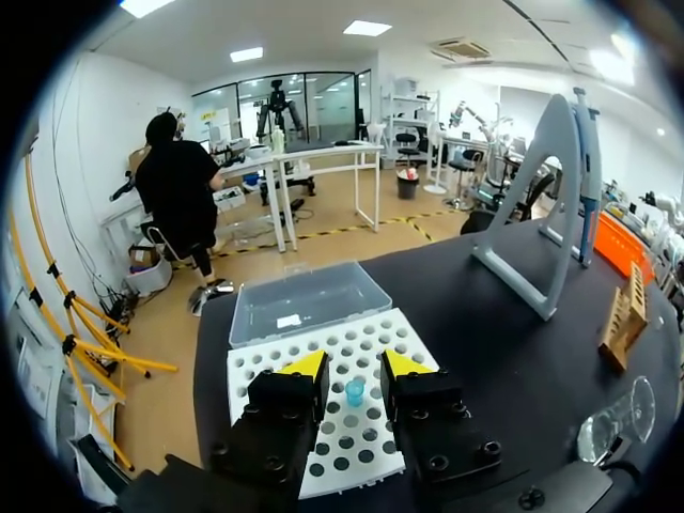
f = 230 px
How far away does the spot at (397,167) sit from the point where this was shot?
3947 millimeters

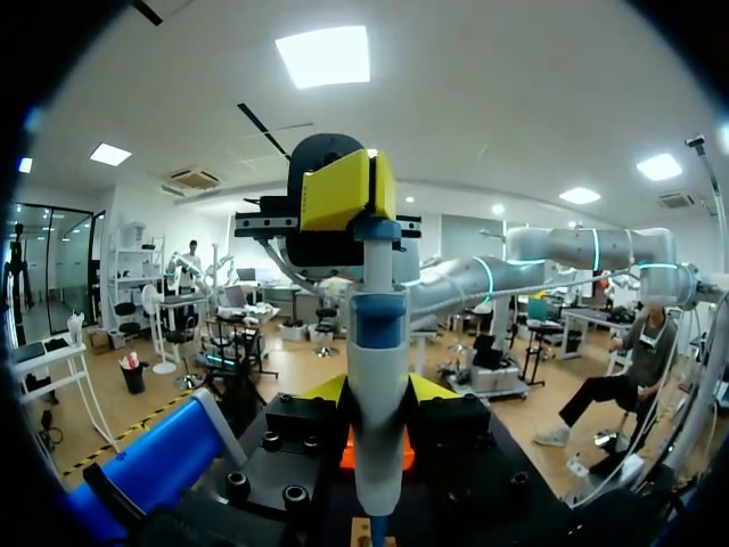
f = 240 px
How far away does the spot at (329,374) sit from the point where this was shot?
2519 millimeters

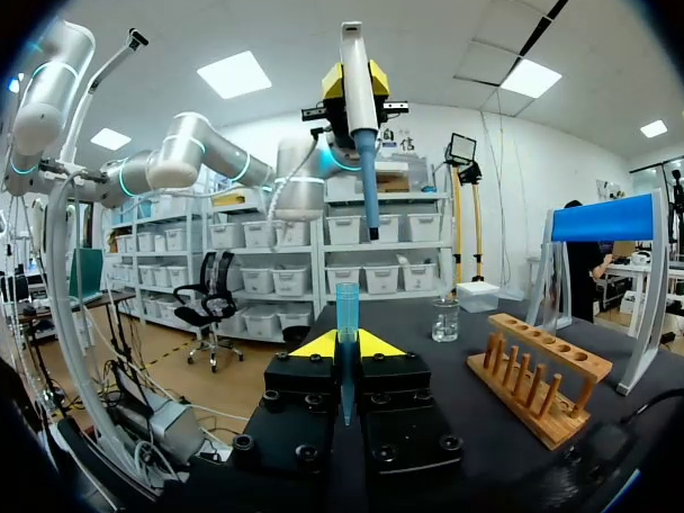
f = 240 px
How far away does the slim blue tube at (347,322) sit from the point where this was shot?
108 millimeters

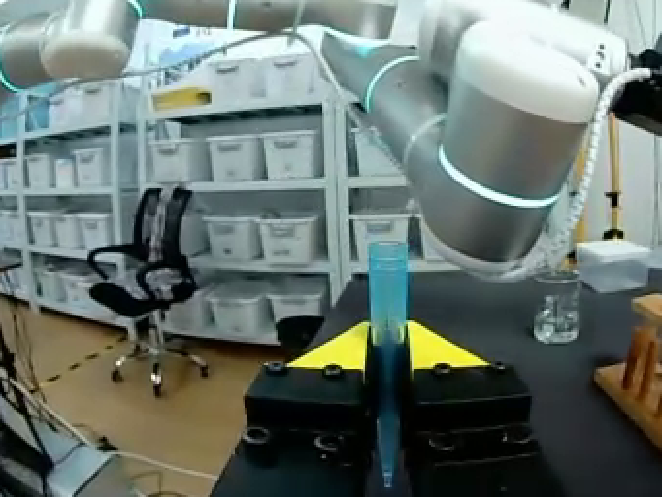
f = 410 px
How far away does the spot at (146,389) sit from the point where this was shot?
1795 millimeters

